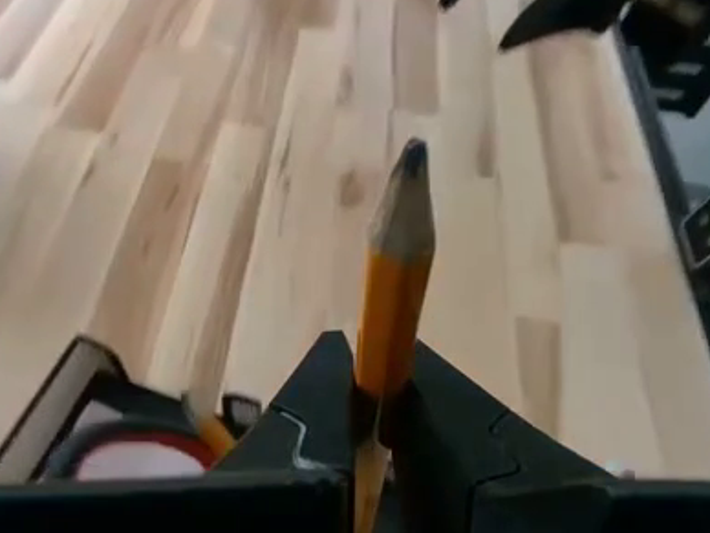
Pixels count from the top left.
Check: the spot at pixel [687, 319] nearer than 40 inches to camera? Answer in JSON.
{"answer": true}
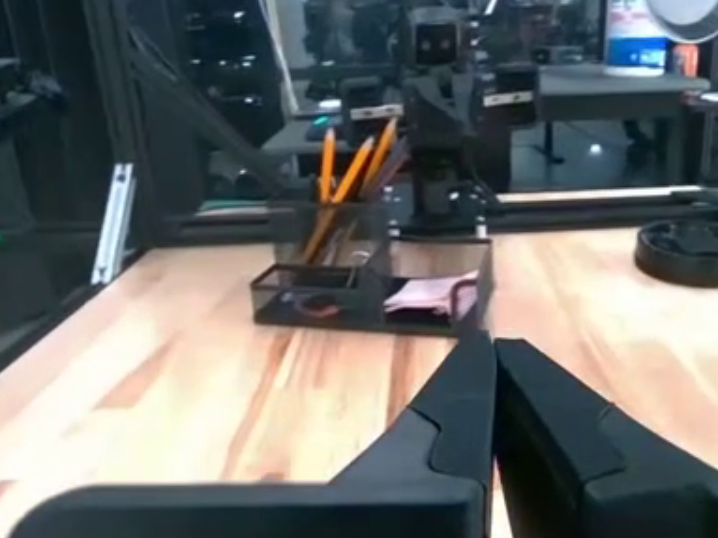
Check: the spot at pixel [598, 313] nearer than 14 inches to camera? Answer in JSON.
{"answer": false}
